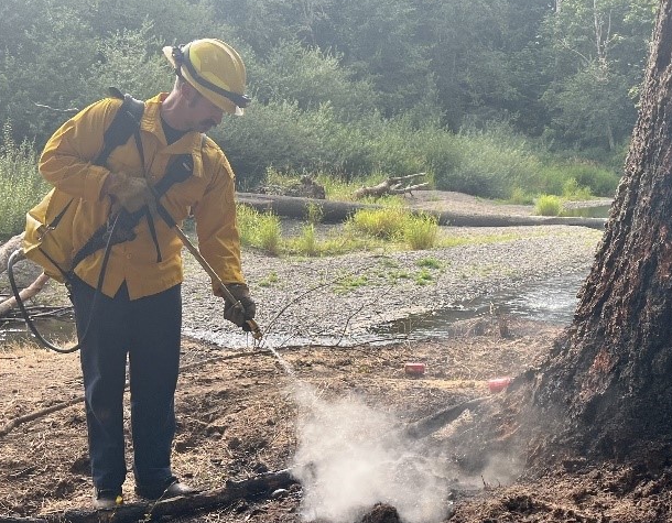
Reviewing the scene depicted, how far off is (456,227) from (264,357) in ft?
34.7

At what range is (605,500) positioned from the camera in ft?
8.69

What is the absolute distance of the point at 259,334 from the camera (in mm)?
3848

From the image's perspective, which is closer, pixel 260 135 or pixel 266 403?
pixel 266 403

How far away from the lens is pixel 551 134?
3787 cm

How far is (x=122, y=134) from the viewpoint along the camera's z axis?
3.26m

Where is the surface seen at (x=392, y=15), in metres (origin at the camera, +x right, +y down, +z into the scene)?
(2.59, -11.21, 38.06)

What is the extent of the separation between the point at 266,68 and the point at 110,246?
2409 cm

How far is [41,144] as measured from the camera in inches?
773

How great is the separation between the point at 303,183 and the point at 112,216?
13.3m

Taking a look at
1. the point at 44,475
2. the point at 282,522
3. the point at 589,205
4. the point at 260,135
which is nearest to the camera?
the point at 282,522

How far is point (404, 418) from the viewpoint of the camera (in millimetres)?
4028

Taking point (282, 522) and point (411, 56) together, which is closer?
point (282, 522)

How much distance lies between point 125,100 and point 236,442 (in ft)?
5.90

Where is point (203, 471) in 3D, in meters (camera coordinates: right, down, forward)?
(-0.62, 0.98, 3.86)

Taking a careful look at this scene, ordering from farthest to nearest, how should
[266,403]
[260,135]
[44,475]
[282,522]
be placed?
1. [260,135]
2. [266,403]
3. [44,475]
4. [282,522]

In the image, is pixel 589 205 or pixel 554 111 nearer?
pixel 589 205

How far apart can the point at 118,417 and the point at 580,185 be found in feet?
87.6

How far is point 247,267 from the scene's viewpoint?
10.8 m

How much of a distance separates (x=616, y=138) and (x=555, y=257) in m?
28.8

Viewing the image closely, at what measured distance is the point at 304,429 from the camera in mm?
4151

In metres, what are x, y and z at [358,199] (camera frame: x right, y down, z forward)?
(0.48, -1.31, 17.69)

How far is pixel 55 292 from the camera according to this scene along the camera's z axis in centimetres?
944
